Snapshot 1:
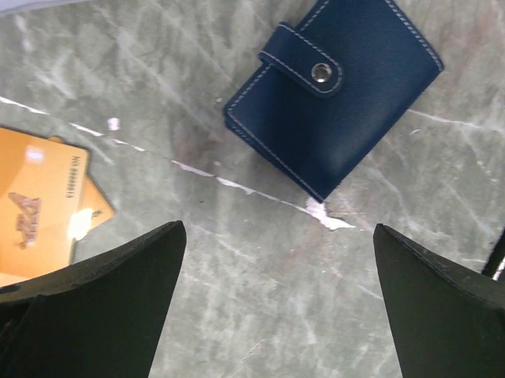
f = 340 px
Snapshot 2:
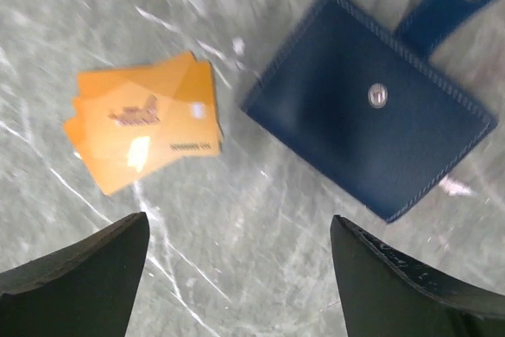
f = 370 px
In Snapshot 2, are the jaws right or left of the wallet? left
